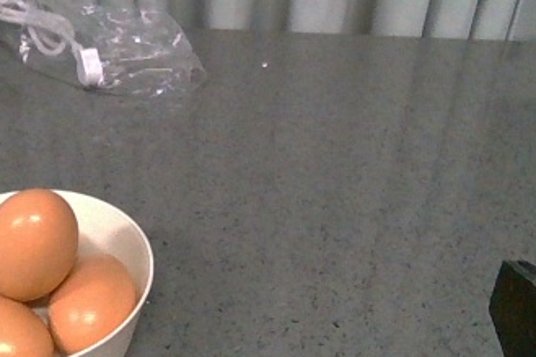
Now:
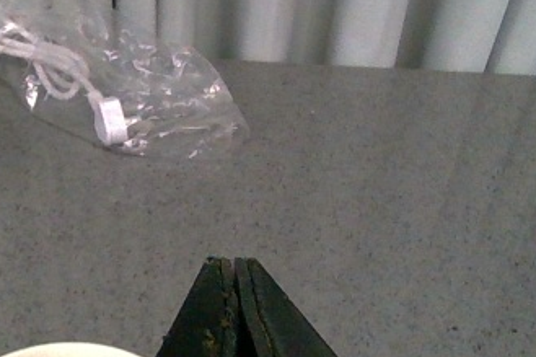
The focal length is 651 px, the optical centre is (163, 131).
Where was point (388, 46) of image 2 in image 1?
[335, 14]
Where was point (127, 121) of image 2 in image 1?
[102, 63]
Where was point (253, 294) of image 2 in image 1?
on the gripper
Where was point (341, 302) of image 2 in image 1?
[267, 190]
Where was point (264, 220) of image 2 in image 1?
[212, 138]
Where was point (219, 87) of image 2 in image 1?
[181, 38]
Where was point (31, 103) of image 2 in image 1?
[24, 58]
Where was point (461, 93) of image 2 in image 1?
[397, 51]
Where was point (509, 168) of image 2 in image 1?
[426, 104]
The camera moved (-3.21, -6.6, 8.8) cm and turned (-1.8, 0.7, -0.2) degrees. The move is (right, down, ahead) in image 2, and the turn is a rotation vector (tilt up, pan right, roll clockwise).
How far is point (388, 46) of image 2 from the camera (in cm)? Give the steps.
Match in image 1: (335, 14)
Lens distortion: small
With the camera's turn undone = (335, 14) rotated by (1.8, -0.7, 0.2) degrees = (328, -6)
Shift in x = 328 - 388 = -60 px
Pixels from centre = 328 - 163 = 165 px
Depth = (focal length × move right - pixels from centre × move ahead) / shift = (651 × (-3.21) - 165 × 8.8) / (-60) = (-2089.71 - 1452) / (-60) = -3541.71 / (-60) = 59.0 cm
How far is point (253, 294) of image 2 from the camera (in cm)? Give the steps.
Match in image 1: it moves with the camera, so can't triangulate
Depth ≈ 8.8 cm
